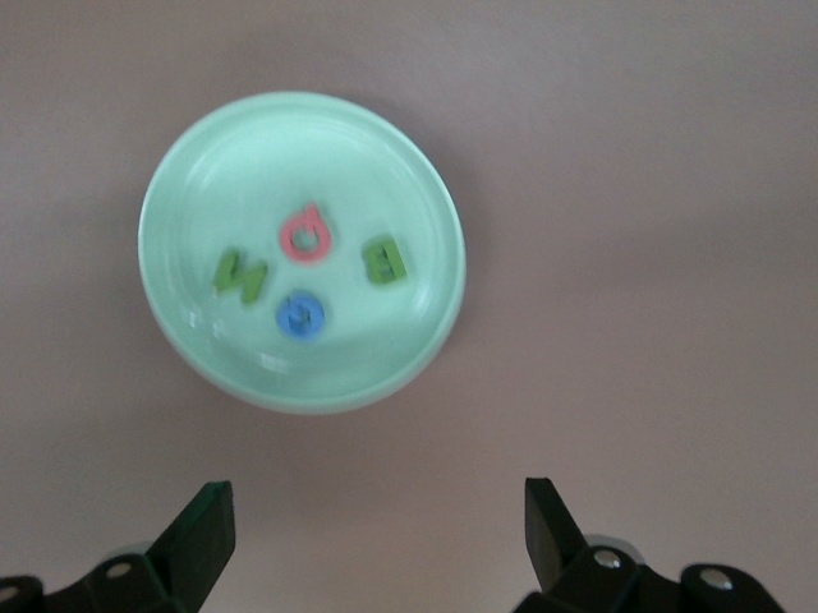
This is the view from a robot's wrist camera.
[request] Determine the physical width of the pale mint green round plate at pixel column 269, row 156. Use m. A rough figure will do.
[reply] 0.20
